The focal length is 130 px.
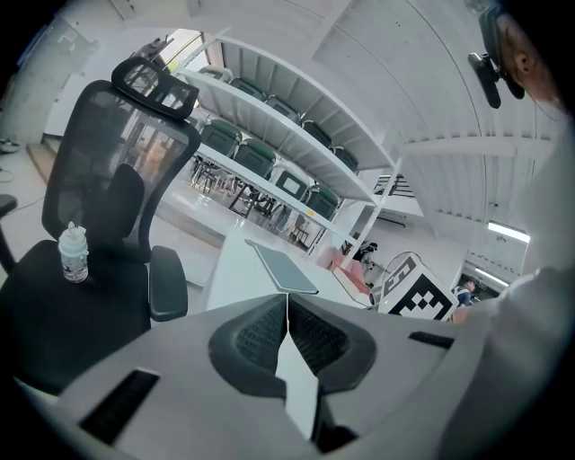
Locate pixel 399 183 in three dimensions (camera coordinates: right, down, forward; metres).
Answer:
(4.412, -1.735, 4.349)

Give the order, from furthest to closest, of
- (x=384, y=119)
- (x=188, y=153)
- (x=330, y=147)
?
(x=384, y=119) > (x=330, y=147) > (x=188, y=153)

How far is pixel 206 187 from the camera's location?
12.063 ft

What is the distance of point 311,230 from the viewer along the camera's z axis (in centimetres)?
452.7

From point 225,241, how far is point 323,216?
97.7 cm

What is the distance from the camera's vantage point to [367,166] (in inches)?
57.56

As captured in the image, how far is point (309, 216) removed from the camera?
1006 millimetres

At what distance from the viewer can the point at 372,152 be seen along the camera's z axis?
1.164 metres

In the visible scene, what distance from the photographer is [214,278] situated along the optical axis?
0.746 feet

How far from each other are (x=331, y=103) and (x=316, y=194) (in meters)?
0.802

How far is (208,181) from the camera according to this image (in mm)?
3728

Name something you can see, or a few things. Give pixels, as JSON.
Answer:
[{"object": "black office chair", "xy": [100, 207]}, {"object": "small bottle", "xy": [75, 254]}]

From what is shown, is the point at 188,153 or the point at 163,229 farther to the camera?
the point at 163,229

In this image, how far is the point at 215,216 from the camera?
98.7 centimetres

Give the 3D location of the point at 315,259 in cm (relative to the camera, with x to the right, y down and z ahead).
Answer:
(37.6, 41.9, 175.6)

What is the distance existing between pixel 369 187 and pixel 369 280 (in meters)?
4.086

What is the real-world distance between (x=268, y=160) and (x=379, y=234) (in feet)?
18.130

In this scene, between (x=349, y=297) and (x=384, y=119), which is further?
(x=384, y=119)
